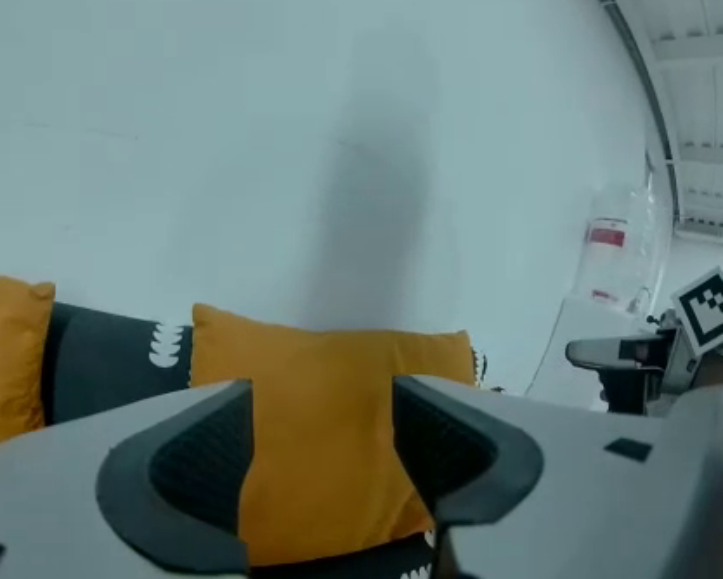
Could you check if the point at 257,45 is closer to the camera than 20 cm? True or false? False
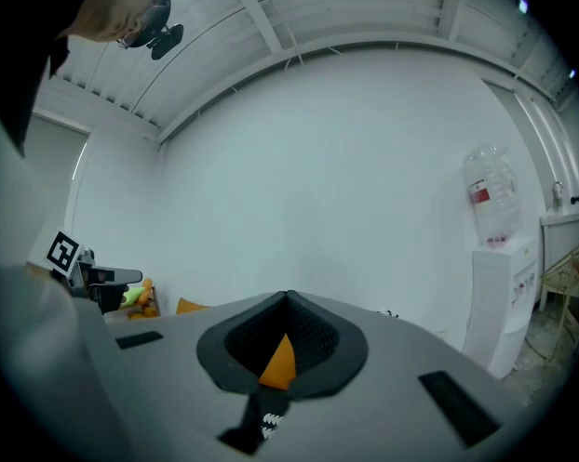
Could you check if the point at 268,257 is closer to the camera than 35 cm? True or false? False
